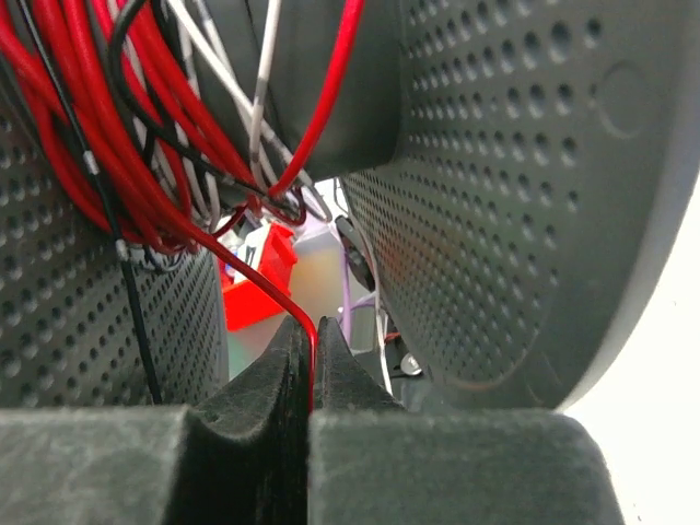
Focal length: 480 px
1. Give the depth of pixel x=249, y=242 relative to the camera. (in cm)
78.7 centimeters
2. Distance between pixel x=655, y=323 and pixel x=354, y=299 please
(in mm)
345 millimeters
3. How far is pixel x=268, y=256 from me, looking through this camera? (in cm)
70.8 centimeters
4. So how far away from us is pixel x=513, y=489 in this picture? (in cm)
3.1 centimeters
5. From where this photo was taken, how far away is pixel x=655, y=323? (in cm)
40.7 centimeters
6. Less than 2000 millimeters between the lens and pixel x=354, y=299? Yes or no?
yes
